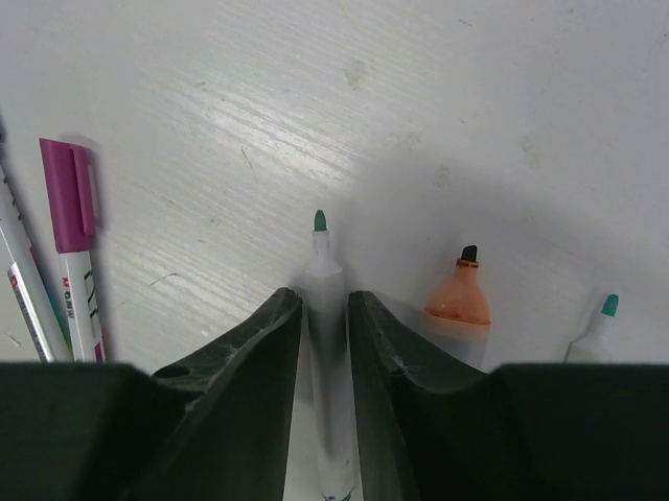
Prompt: Between the magenta-capped pen located at (69, 197) and pixel (464, 367), what's closest to the camera?
Response: Pixel (464, 367).

Prompt: What's the depth of the table located at (440, 93) in this frame? A rough figure will do.
Response: 14 cm.

Prompt: Checking: how far is the orange-tipped pen located at (458, 299) from my camera right now? A rough figure will do.
Response: 14 cm.

Prompt: Is the green-tipped pen located at (323, 275) less than 6 cm away from where the picture was taken?
Response: No.

Prompt: Find the depth of pixel (559, 341). A rough figure will do.
Response: 15 cm.

Prompt: Work out how far the magenta-capped pen located at (69, 197) is from pixel (68, 104). A rough figure will do.
Response: 4 cm.

